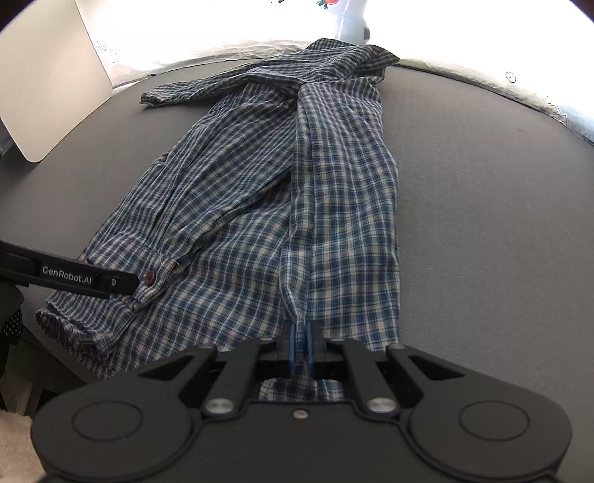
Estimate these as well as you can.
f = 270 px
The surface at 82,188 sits 317 millimetres from the camera.
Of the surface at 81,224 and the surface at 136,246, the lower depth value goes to the surface at 136,246.
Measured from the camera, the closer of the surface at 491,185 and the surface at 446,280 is the surface at 446,280.
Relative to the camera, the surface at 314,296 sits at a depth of 168 millimetres.
